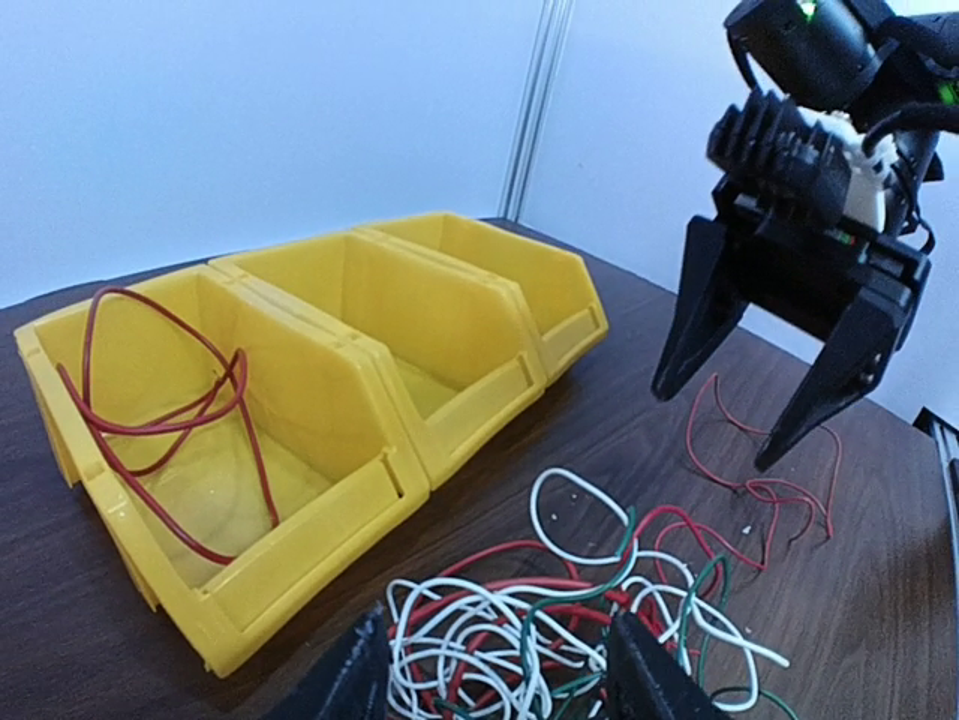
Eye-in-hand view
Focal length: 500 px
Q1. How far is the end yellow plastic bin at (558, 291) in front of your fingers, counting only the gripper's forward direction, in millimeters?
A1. ~336 millimeters

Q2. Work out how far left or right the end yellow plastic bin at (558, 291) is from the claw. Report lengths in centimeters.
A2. 4.9 centimeters right

